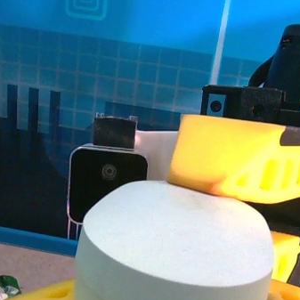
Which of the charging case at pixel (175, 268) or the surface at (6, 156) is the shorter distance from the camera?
charging case at pixel (175, 268)
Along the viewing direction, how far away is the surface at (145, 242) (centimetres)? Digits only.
6.7
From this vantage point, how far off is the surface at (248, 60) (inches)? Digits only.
24.0
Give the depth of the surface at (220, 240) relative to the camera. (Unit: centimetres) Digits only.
7.0
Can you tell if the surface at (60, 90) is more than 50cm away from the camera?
Yes.
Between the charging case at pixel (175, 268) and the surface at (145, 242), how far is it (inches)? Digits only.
0.3
